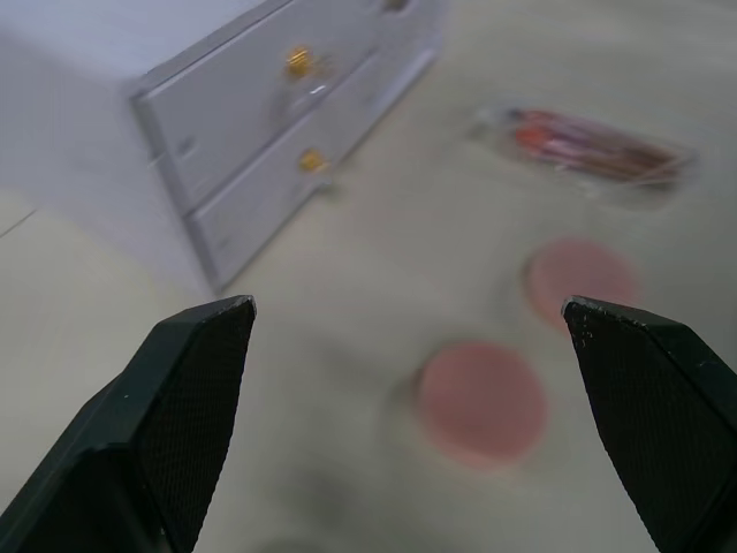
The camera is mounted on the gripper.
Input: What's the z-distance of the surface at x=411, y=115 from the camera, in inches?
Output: The camera is 13.6 inches from the surface at x=411, y=115.
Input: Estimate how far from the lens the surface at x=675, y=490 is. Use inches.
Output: I'd estimate 2.6 inches.
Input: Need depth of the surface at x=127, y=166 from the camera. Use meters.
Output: The depth is 0.173 meters.
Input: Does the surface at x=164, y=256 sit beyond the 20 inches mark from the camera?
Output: no
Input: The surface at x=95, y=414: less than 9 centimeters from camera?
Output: yes
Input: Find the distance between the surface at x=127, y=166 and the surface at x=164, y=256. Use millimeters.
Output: Just about 60 millimeters.
